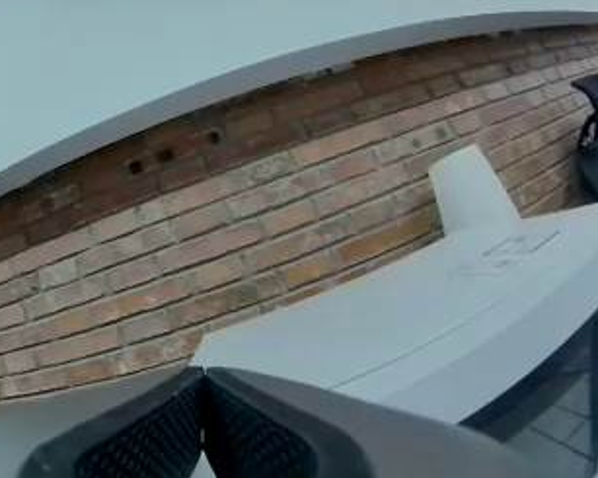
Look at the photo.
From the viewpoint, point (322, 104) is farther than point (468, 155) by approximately 4.1 in.
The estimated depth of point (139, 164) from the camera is 22.8 in.
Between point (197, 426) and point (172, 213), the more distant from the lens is point (172, 213).
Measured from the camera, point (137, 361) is 21.4 in away.
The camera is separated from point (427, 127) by 28.7 in.
